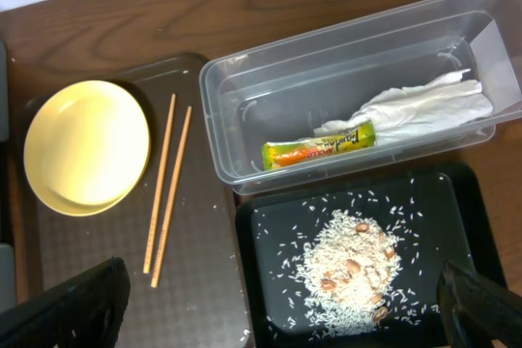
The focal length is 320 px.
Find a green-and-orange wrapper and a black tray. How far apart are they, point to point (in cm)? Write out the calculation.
Green-and-orange wrapper: at (282, 154), depth ≈ 37.1 cm
Black tray: at (451, 227), depth ≈ 36.1 cm
Difference in the image plane ≈ 21.4 cm
Depth difference = 37.1 - 36.1 = 1.0 cm
Total distance = √(difference in the image plane² + depth difference²) = √(21.4² + 1.0²) = 21.4 cm
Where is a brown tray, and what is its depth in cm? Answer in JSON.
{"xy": [188, 313], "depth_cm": 38.9}
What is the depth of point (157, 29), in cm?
45.2
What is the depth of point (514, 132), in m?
0.369
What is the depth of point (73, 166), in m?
0.438
